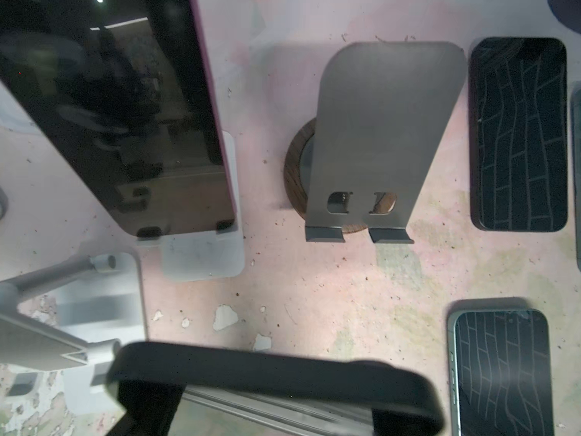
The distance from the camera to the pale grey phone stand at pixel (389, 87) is twelve centimetres.
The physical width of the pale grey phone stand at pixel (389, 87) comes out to seven centimetres.
